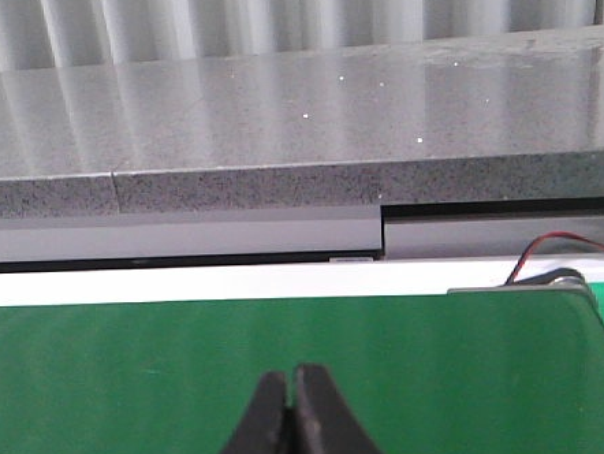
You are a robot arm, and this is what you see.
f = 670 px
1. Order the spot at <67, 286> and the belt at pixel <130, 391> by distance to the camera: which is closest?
The belt at pixel <130, 391>
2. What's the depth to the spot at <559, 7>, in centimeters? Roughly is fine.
100 centimeters
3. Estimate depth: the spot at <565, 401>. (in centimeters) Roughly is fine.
29 centimeters
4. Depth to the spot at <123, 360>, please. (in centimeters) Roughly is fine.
36 centimeters
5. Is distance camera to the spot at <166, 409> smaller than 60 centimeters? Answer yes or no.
Yes
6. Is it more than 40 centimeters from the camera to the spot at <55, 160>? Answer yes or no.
Yes
